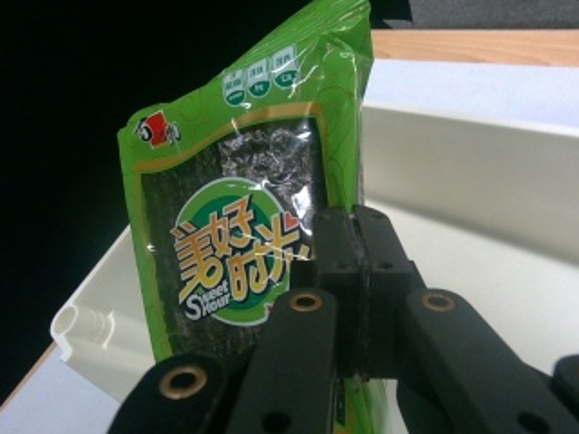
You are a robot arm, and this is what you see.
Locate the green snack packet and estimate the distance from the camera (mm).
<239, 235>, 129 mm
